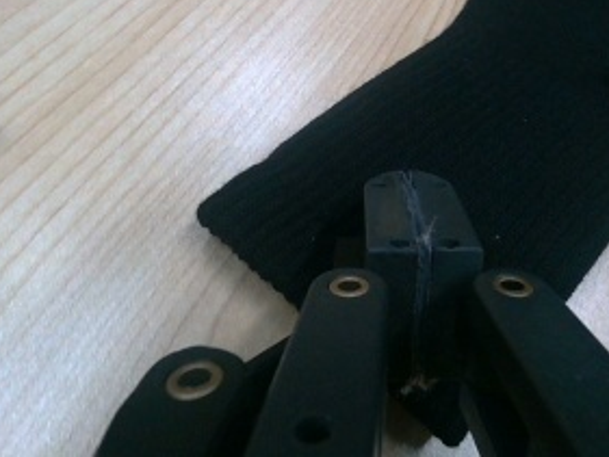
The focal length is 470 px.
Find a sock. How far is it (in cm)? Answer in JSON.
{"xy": [560, 105], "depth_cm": 12.4}
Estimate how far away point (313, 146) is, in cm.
10.2
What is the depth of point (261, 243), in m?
0.090
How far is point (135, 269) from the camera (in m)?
0.103
